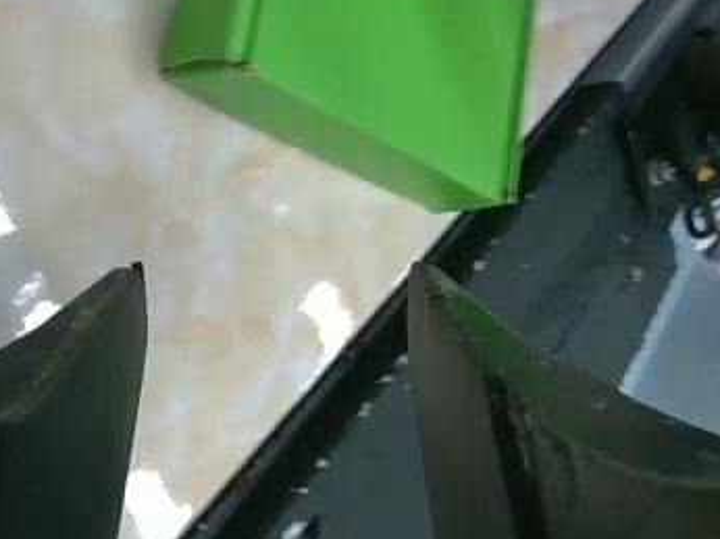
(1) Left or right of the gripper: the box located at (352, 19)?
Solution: right
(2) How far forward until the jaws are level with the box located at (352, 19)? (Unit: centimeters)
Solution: 8.6
